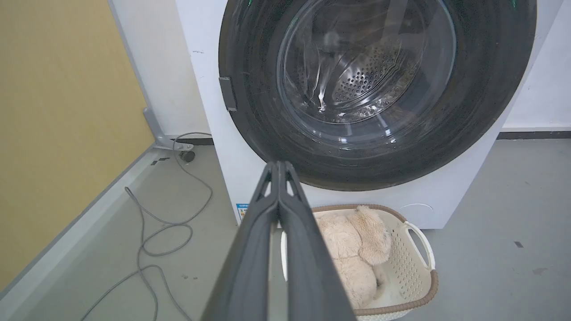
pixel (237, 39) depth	13.7 in
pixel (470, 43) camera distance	12.8 in
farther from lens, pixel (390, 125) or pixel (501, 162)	Pixel (501, 162)
